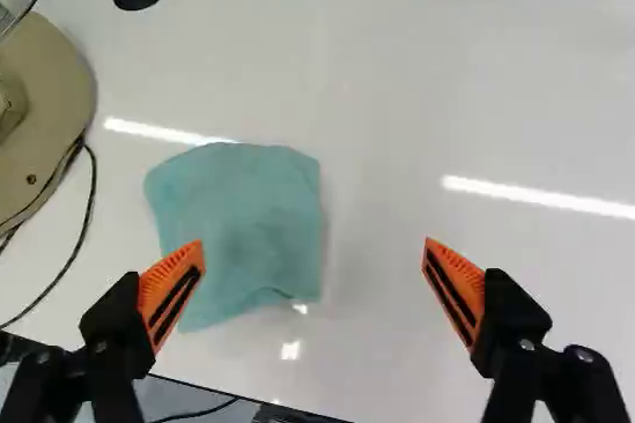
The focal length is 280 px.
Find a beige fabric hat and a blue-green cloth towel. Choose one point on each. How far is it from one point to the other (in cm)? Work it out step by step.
Beige fabric hat: at (27, 128), depth ≈ 33.7 cm
Blue-green cloth towel: at (242, 227), depth ≈ 24.5 cm
Difference across the image ≈ 31.2 cm
Depth difference = 33.7 − 24.5 = 9.2 cm
Total distance = √(difference across the image² + depth difference²) = √(31.2² + 9.2²) = 32.5 cm
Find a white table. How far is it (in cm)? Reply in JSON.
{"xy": [393, 60], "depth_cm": 37.1}
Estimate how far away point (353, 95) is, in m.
0.356
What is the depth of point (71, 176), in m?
0.338
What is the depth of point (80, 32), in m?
0.420
